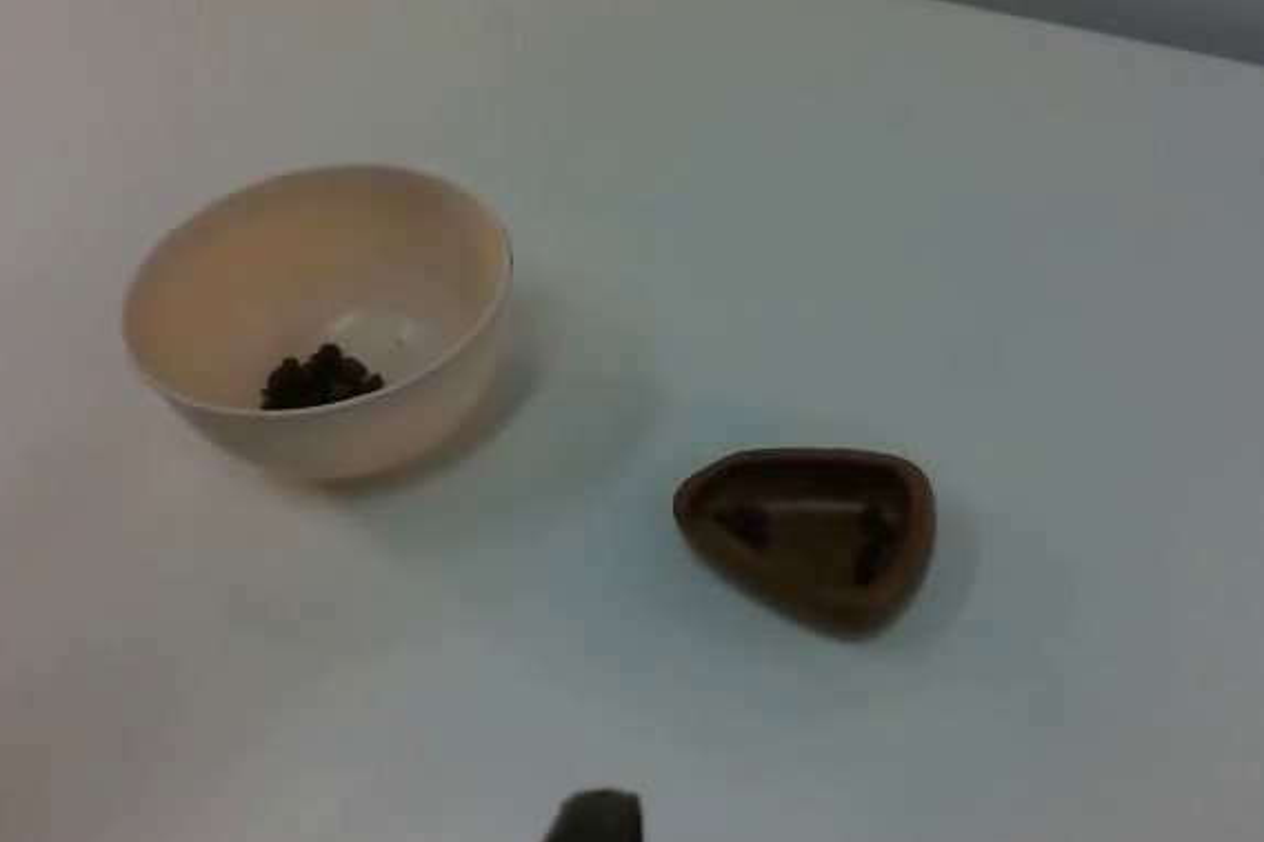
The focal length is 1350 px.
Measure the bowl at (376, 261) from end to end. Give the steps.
Real span ≈ 14.1 cm
Opposite edges: (125, 323), (500, 323)
Apparent span = 500 - 125 = 375 px
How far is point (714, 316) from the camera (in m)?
0.591
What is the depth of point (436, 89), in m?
0.725
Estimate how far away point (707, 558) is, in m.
0.501
